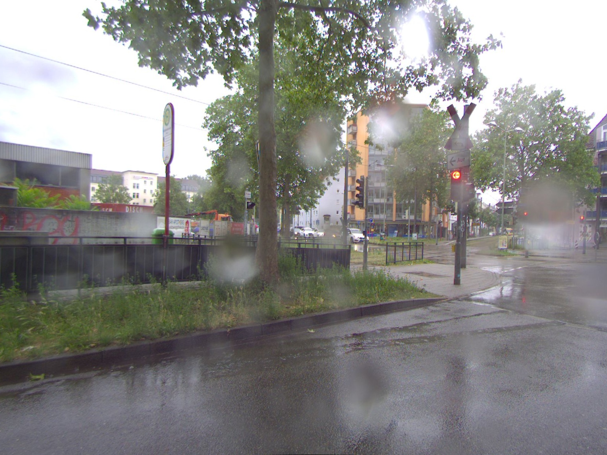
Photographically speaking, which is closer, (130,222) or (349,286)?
(349,286)

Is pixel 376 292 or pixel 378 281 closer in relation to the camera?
pixel 376 292

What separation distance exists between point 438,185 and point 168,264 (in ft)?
24.9

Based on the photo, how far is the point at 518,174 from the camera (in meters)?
38.3

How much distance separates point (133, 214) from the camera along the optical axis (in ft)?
61.0

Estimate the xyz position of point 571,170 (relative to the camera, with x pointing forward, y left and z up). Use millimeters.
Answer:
(33641, -24664, 5084)

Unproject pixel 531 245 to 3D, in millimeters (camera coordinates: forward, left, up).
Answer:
(36127, -22450, -1690)

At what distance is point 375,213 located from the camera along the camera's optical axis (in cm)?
6667

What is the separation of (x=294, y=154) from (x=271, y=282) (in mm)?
25471

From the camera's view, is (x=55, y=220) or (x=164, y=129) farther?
(x=55, y=220)

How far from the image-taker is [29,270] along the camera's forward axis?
6051 millimetres

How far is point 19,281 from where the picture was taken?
232 inches

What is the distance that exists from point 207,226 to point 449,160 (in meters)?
23.6

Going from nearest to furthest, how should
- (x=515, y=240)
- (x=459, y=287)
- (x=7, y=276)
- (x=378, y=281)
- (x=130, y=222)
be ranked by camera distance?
1. (x=7, y=276)
2. (x=378, y=281)
3. (x=459, y=287)
4. (x=130, y=222)
5. (x=515, y=240)

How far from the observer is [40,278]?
20.1ft

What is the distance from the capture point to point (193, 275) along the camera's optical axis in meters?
7.24

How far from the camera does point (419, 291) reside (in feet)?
27.6

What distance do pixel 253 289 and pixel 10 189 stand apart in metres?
12.8

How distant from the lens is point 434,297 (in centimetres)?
798

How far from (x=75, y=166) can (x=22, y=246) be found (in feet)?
56.5

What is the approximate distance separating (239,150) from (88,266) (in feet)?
73.6

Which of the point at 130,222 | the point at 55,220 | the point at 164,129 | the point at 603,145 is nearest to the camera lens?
the point at 164,129

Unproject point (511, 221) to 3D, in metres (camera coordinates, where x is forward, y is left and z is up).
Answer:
(35.24, -19.93, 0.54)
